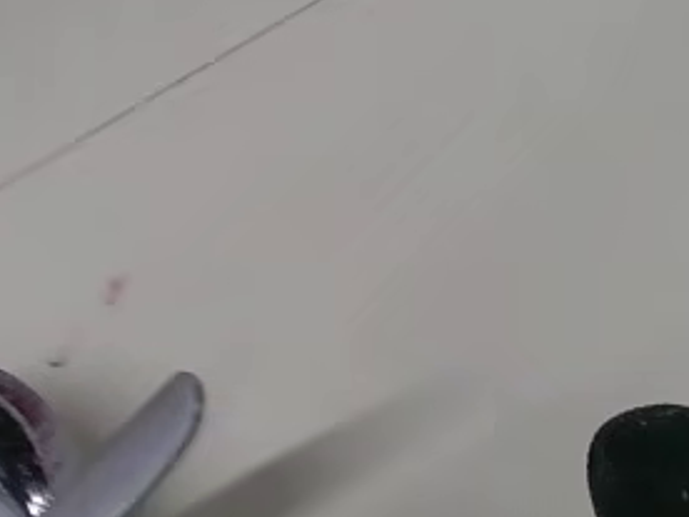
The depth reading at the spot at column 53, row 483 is 156 mm.
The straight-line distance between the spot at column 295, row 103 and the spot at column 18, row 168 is 95 mm.
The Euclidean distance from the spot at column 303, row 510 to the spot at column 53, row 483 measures 42 mm.
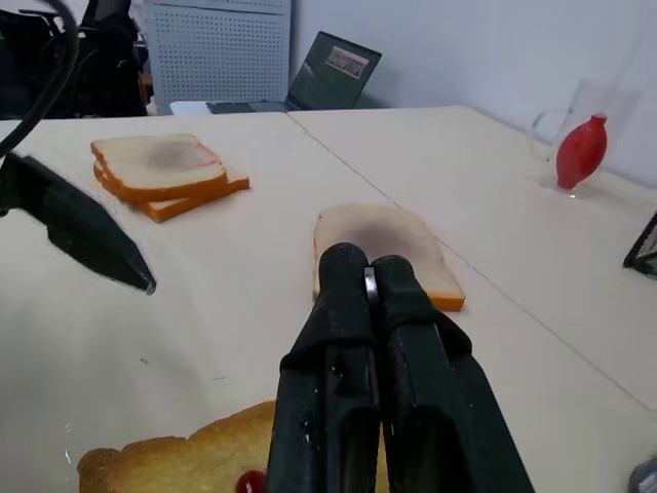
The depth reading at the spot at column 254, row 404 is 214 mm.
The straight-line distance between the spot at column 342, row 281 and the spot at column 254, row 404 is 156 mm.
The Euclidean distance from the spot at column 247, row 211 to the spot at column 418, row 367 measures 341 mm.
